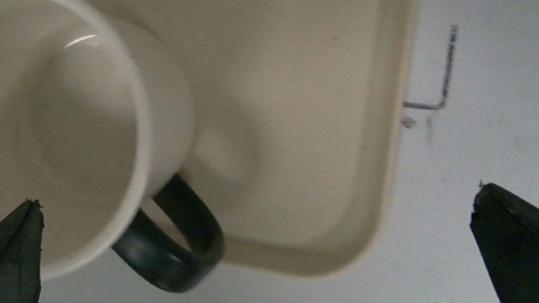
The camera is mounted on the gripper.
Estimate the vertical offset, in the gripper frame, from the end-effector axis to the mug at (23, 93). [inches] Down by 2.3 in
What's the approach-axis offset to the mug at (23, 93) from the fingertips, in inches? Around 5.5 in
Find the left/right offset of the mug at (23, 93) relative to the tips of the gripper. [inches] Left by 3.5 in
